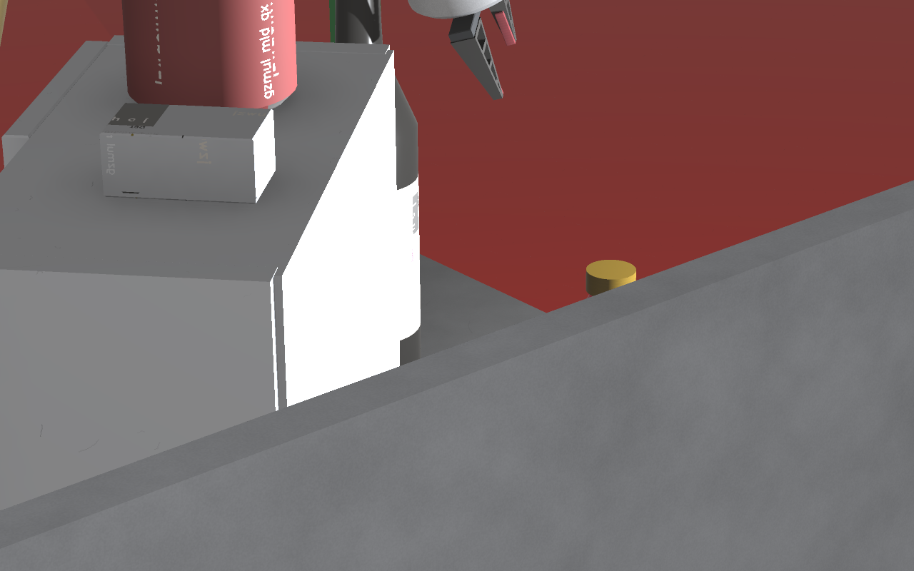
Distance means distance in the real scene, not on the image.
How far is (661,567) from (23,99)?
3.431 m

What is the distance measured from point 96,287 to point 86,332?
0.074ft

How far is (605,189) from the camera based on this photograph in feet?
12.473

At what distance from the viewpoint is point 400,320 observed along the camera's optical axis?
1653mm

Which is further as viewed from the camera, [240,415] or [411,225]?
[411,225]

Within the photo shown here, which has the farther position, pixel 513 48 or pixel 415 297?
pixel 513 48

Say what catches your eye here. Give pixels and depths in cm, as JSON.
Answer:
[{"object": "box", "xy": [188, 153], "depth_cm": 111.2}]

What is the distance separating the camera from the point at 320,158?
1172 mm

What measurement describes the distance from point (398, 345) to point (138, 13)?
0.279 m

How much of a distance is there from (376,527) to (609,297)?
0.127 meters

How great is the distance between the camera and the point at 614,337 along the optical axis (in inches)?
33.54

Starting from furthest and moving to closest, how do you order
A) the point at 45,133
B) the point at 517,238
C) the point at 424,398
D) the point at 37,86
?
the point at 37,86 > the point at 517,238 > the point at 45,133 > the point at 424,398

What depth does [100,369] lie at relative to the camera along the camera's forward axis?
106.2cm

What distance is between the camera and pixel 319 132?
3.953 feet

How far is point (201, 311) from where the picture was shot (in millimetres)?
1044

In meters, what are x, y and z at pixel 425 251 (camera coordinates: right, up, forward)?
(-0.046, 0.050, 3.578)

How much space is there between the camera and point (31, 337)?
1.061m

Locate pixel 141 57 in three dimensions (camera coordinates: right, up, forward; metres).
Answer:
(-0.158, 0.114, 1.215)
